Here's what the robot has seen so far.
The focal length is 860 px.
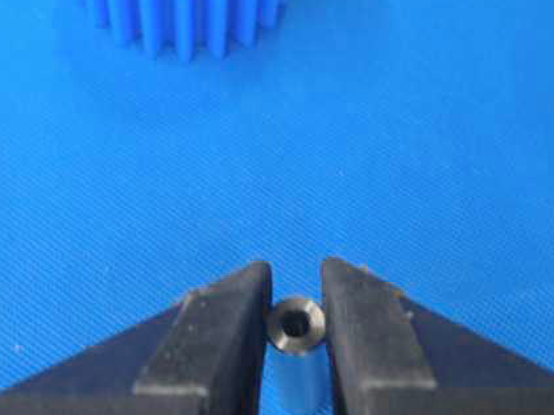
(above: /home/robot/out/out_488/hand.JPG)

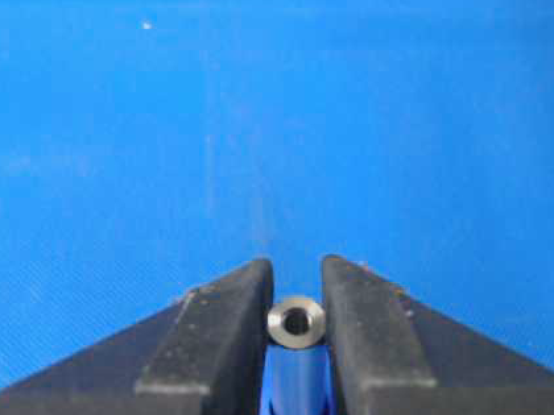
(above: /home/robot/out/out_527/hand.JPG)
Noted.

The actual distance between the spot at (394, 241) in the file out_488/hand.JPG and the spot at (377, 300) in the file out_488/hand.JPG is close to 0.110 m.
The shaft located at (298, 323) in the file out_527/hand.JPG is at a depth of 0.153 m.
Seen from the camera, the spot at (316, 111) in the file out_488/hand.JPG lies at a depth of 0.245 m.
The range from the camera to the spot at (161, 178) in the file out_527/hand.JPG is 0.270 m.
